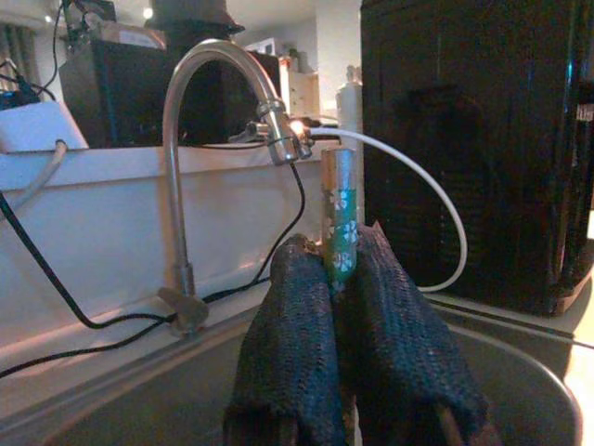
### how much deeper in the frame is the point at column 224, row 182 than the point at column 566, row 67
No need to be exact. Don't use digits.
sixteen centimetres

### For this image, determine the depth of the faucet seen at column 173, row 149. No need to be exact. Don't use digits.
forty-five centimetres

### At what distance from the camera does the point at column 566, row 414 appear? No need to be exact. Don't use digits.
thirty-five centimetres

